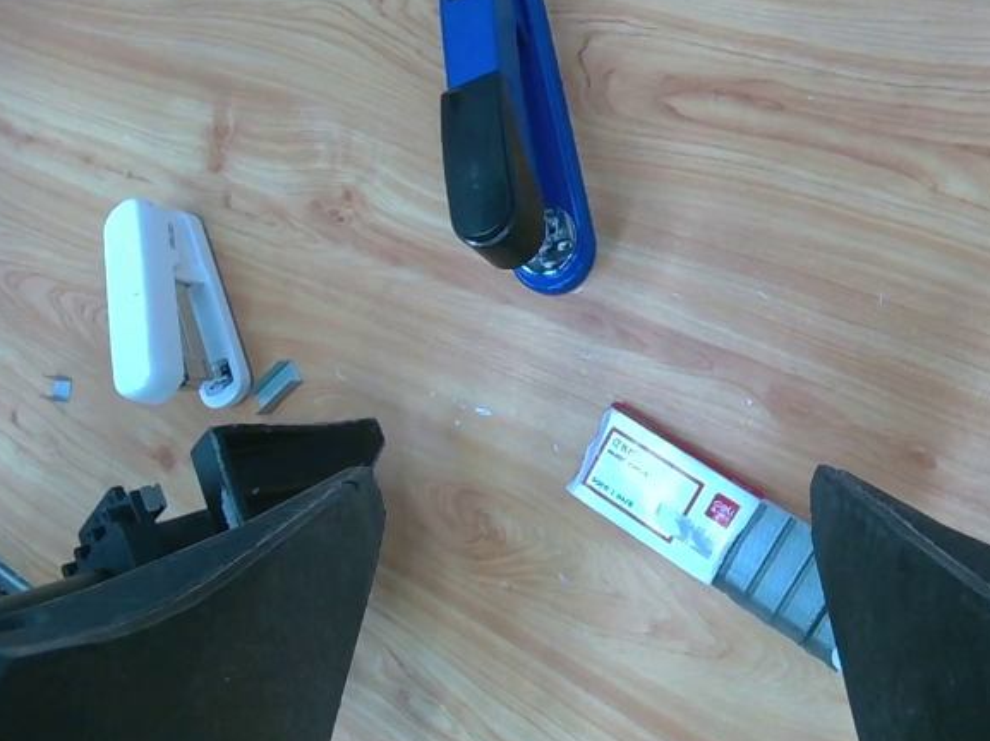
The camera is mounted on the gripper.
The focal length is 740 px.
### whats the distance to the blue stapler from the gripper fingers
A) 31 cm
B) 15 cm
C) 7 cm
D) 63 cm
B)

